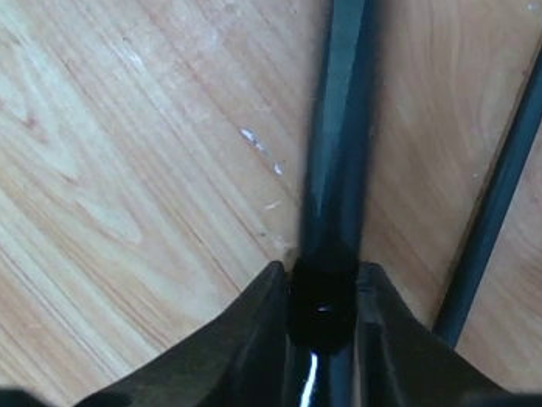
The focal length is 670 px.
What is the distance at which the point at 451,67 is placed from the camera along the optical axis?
13.5 cm

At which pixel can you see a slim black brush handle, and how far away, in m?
(345, 58), 0.136 m

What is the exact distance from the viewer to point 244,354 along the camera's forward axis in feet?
0.301

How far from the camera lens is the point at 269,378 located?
104 mm

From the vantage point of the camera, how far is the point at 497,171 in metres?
0.138

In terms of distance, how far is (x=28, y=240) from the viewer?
163mm

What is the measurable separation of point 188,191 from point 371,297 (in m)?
0.055

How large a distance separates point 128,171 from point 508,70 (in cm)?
8.6

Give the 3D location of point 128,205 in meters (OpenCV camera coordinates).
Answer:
(-0.032, 0.000, 0.157)

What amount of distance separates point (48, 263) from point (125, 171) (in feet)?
0.100

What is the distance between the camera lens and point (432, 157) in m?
0.141

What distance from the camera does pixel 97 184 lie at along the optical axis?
0.513 feet

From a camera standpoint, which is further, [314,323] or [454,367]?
[314,323]

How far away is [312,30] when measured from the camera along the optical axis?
0.138 meters

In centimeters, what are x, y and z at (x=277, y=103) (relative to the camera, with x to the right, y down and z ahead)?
(0.2, -2.1, 14.4)

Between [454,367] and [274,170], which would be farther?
[274,170]

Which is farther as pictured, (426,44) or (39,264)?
(39,264)

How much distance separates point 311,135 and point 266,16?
27 mm
